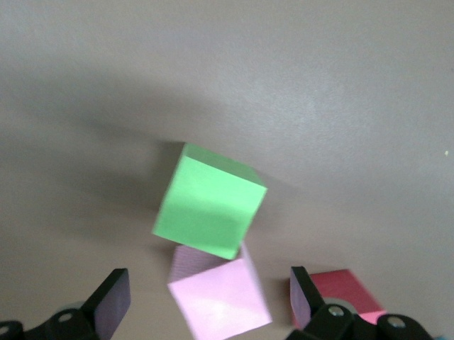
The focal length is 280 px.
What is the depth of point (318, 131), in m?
0.238
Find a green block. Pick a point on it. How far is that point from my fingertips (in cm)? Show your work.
Where the fingertips would meet: pixel (210, 270), depth ~ 16.4 cm
Green block: pixel (215, 194), depth ~ 18.6 cm
Ahead = object depth - fingertip depth = 18.6 - 16.4 = 2.2 cm
Right of the fingertips ~ 0.2 cm
Down from the fingertips ~ -4.4 cm
Total distance = sqrt(ahead**2 + right**2 + down**2) = sqrt(2.2**2 + 0.2**2 + (-4.4)**2) = 4.9 cm
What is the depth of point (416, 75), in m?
0.233
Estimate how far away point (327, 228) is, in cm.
26.0
